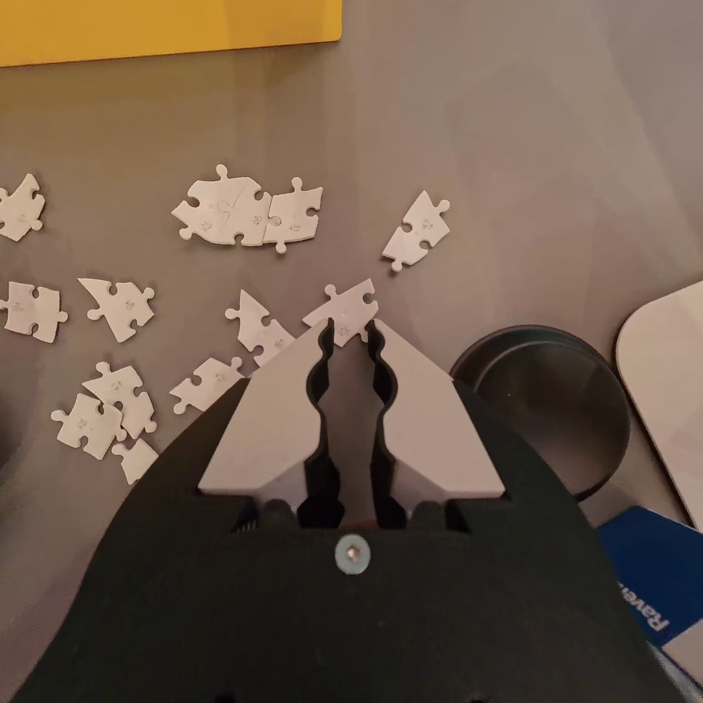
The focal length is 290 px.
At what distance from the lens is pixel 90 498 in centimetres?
15.3

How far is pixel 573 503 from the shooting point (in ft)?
0.20

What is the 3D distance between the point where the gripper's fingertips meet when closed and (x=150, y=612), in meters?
0.12

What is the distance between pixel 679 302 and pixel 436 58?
0.600 feet

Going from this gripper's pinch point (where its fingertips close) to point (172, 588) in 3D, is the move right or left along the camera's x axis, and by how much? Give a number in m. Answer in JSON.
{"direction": "left", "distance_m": 0.028}

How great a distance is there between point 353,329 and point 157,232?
122mm

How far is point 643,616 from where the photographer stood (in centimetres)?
10.3

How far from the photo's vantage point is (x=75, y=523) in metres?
0.15

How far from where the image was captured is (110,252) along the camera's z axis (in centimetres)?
16.3

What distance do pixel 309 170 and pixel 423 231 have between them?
72 millimetres

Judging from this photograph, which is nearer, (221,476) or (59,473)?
(221,476)

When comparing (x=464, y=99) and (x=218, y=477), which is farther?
(x=464, y=99)

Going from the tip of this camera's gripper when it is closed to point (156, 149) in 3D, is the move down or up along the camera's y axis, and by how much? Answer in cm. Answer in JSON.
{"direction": "up", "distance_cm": 10.0}

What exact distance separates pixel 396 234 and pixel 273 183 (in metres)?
0.07

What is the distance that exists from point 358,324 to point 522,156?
0.13 meters

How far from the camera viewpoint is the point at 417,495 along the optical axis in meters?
0.07

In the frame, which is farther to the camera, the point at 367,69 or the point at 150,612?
the point at 367,69

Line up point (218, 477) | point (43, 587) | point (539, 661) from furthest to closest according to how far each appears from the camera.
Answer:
point (43, 587) → point (218, 477) → point (539, 661)

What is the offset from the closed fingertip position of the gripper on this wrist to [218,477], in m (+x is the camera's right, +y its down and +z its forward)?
(-0.030, 0.043, -0.087)

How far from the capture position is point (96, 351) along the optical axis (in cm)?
15.9

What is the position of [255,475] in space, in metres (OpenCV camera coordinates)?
(-0.022, 0.028, 0.066)

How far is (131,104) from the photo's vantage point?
0.17 m

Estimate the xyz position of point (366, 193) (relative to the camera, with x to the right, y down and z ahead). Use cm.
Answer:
(0.8, -8.7, 16.2)

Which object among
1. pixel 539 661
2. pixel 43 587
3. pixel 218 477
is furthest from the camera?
pixel 43 587

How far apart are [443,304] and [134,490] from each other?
144mm

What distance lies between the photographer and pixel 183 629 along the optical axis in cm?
4.1

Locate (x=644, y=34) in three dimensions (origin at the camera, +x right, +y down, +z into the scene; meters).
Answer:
(0.161, -0.174, 0.162)
